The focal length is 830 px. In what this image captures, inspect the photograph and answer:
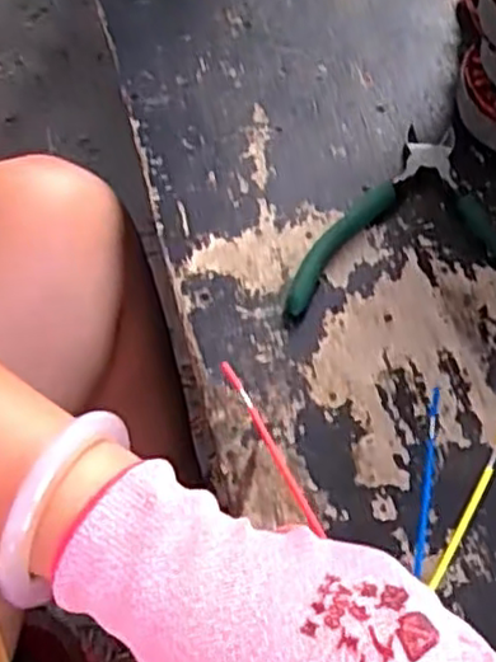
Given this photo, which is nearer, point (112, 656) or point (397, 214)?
point (397, 214)

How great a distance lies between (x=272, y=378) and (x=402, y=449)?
73mm

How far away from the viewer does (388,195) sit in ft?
1.527

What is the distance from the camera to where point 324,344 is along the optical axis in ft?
1.397

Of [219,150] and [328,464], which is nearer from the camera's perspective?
[328,464]

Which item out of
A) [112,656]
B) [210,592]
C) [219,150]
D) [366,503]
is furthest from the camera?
[112,656]

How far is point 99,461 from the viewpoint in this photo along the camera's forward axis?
0.300m

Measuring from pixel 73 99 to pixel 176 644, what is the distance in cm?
122.4

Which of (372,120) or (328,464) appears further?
(372,120)

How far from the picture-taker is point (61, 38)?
1407 mm

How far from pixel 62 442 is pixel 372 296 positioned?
0.201 metres

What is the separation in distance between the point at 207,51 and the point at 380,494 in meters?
0.315

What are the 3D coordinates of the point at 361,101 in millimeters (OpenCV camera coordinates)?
(71, -144, 508)

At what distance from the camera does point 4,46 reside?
4.747ft

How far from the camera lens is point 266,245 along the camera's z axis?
459mm

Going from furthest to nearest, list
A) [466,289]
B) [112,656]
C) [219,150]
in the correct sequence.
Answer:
[112,656], [219,150], [466,289]

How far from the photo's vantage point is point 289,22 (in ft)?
1.805

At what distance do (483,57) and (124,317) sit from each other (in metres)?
0.263

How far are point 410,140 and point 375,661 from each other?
32.7 centimetres

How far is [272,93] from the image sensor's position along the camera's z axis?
518mm

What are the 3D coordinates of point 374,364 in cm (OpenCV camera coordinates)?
(6.5, 1.7, 42.0)

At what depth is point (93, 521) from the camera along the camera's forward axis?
271mm

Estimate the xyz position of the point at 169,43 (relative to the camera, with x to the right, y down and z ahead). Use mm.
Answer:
(-52, -191, 549)
